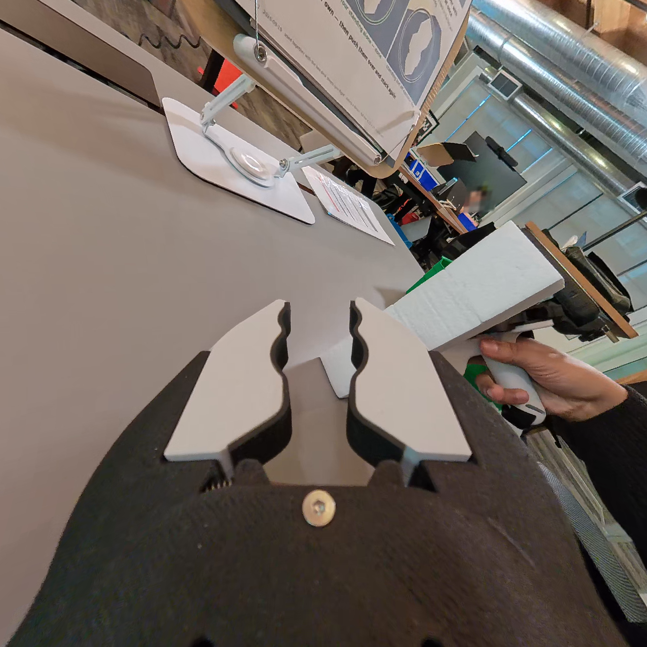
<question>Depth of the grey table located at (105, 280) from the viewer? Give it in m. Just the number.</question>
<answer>0.185</answer>
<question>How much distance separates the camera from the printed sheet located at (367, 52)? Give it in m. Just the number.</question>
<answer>0.297</answer>
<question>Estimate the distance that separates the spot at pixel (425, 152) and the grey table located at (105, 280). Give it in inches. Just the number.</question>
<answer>115.6</answer>
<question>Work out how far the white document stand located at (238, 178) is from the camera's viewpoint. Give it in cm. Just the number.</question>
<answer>37.8</answer>
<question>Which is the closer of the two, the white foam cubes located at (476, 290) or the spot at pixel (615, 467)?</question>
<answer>white foam cubes located at (476, 290)</answer>
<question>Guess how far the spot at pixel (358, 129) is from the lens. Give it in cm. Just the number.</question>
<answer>34.1</answer>
